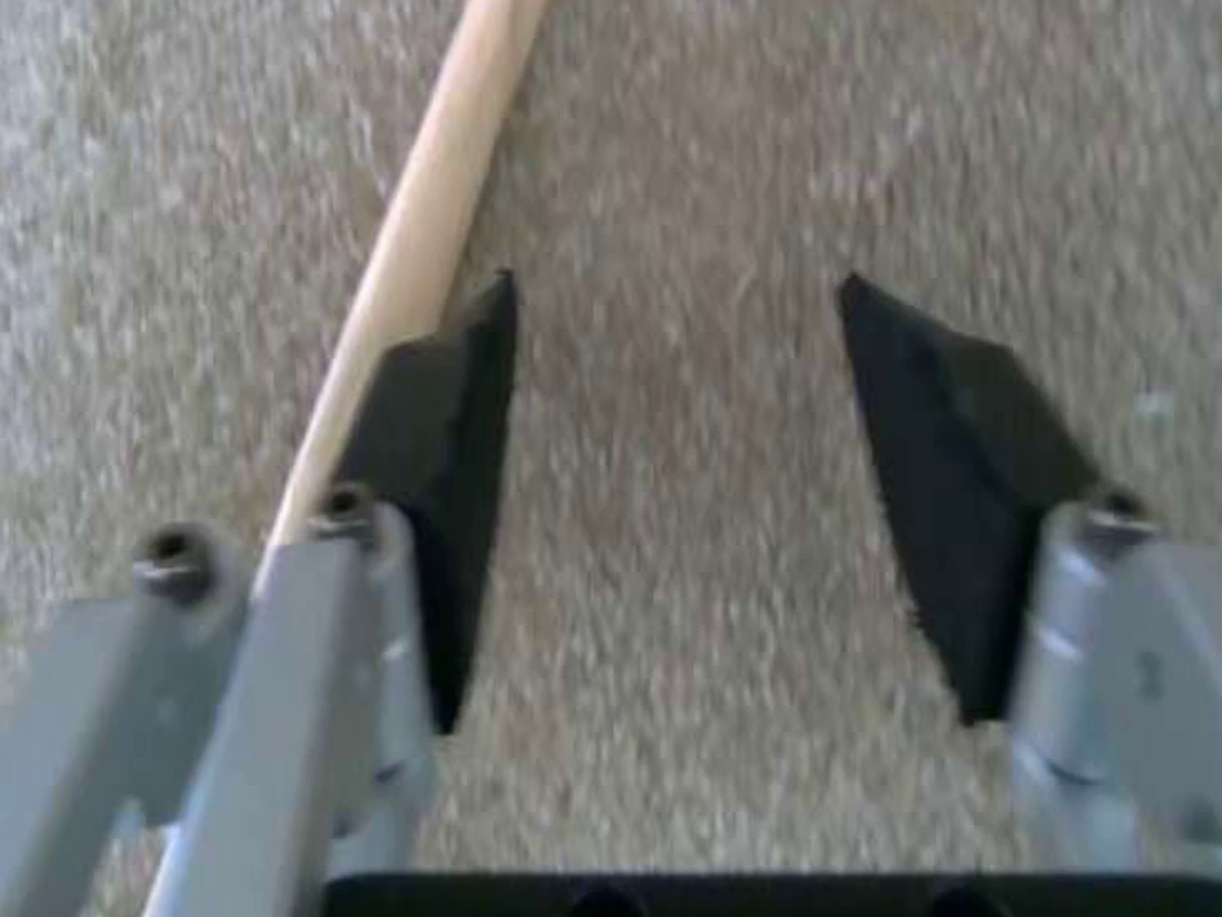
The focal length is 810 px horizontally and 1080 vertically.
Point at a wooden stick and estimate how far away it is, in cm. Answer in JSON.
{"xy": [422, 239], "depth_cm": 14.2}
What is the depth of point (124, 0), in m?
0.16
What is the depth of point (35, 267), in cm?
16.0
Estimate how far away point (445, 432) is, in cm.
9.1
